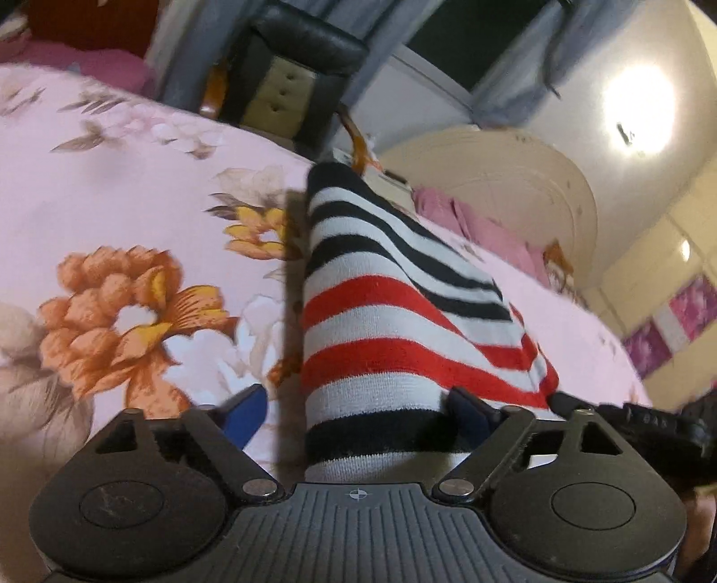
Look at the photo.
Q1. When you look at this picture and think about how far things are from the camera, which would you say is nearer, the spot at (634, 199) or the spot at (522, 525)?
A1. the spot at (522, 525)

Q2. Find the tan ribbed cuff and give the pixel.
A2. not in view

Q3. Which is nearer to us in this shot, the spot at (206, 197) or the pink floral bedsheet at (112, 202)?
A3. the pink floral bedsheet at (112, 202)

Q4. Find the small knit garment and give the pixel.
A4. (381, 314)

